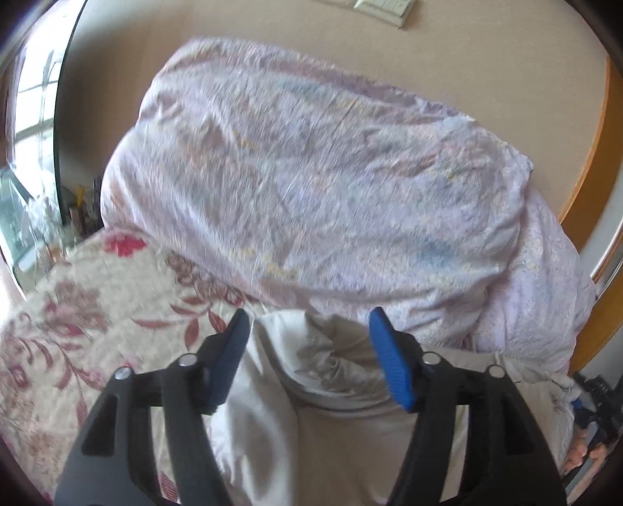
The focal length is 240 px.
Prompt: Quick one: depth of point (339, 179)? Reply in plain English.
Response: Looks like 267 mm.

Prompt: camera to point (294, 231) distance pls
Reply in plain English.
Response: Its depth is about 269 mm.

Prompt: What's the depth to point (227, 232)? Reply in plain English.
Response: About 254 mm.

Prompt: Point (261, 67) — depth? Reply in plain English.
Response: Point (261, 67) sits about 254 mm away.

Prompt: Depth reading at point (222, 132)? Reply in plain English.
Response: Maybe 257 mm.

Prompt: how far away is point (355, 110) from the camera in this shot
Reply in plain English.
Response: I'd say 245 mm.

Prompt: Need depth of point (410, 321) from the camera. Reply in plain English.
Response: 264 mm or so.

